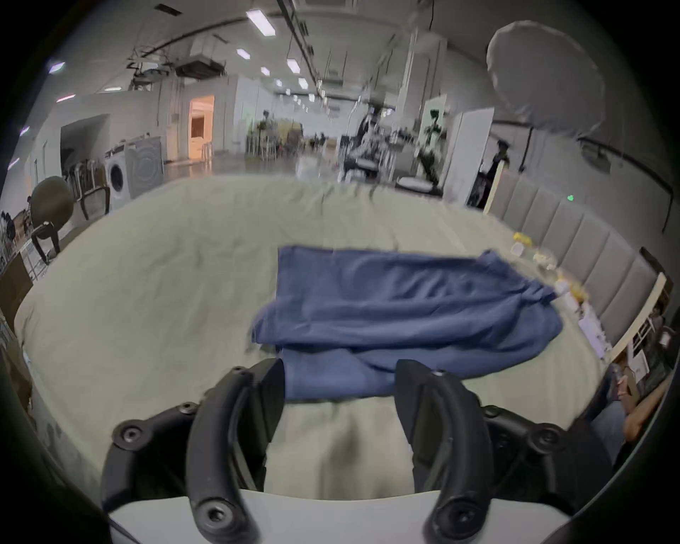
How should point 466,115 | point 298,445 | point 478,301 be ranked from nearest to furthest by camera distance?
point 298,445 < point 478,301 < point 466,115

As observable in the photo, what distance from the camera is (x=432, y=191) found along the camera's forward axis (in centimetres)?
253.8

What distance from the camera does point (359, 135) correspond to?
342.6 centimetres

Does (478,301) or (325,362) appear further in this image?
(478,301)

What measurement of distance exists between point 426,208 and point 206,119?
7338 mm

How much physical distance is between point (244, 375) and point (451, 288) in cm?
32.3

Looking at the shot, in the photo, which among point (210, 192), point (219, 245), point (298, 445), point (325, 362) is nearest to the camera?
point (298, 445)

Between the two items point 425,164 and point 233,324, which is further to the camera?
point 425,164

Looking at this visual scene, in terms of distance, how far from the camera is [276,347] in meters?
0.187

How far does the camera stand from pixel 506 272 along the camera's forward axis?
0.350m

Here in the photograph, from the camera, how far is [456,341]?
8.22 inches

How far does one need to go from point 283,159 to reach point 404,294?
528.8 centimetres

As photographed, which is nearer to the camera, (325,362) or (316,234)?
(325,362)

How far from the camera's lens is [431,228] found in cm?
52.1

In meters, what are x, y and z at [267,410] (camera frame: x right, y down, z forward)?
(-0.034, 0.064, 0.076)

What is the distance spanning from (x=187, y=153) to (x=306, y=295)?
757.8cm

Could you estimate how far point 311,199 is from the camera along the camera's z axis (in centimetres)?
55.9

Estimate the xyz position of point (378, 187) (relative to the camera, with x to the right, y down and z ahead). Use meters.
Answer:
(0.162, -0.367, 0.813)

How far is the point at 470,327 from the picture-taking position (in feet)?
0.687

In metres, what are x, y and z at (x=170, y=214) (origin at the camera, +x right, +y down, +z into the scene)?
(-0.453, -0.156, 0.399)

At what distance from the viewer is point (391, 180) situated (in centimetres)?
354.3

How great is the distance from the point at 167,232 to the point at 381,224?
49.8 centimetres

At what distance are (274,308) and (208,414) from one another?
6.92 inches
